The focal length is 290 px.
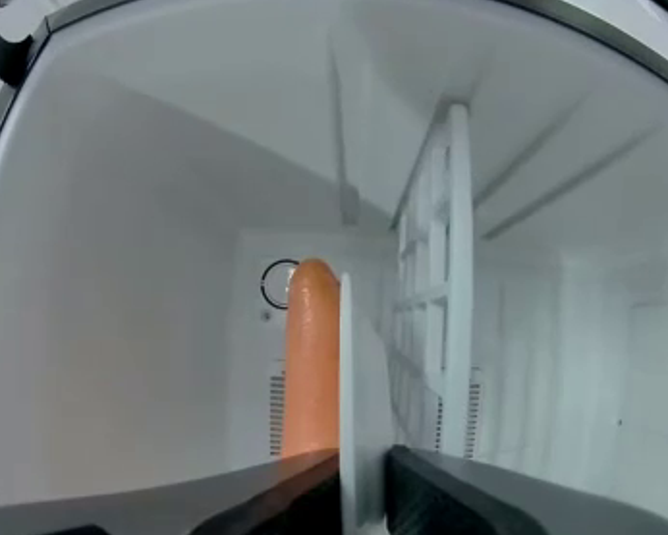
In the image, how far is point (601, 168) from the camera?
0.11 m

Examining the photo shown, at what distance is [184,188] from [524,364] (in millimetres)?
311

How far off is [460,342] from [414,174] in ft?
0.32

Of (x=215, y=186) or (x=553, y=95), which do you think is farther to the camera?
(x=215, y=186)

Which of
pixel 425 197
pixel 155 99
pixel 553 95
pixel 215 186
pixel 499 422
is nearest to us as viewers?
pixel 553 95

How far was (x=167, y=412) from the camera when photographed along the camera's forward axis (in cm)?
15.8

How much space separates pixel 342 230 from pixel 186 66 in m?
0.18

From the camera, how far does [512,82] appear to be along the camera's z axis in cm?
8.1

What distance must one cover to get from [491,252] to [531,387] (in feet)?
0.46

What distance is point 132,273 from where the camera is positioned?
0.14 metres

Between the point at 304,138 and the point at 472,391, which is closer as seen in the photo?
the point at 304,138

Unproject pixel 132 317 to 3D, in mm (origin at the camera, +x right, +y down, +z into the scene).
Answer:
(-104, 23, 136)

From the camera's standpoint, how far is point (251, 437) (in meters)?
0.23

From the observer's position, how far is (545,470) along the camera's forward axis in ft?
0.69

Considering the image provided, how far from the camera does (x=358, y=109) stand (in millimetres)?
110

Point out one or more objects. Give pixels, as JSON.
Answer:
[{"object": "white wire shelf", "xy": [439, 298]}, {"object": "sausage", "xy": [311, 356]}, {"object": "plate", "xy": [361, 394]}]

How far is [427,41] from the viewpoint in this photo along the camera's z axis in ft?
0.25

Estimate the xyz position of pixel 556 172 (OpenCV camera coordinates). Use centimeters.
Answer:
(11.0, -5.1, 12.0)
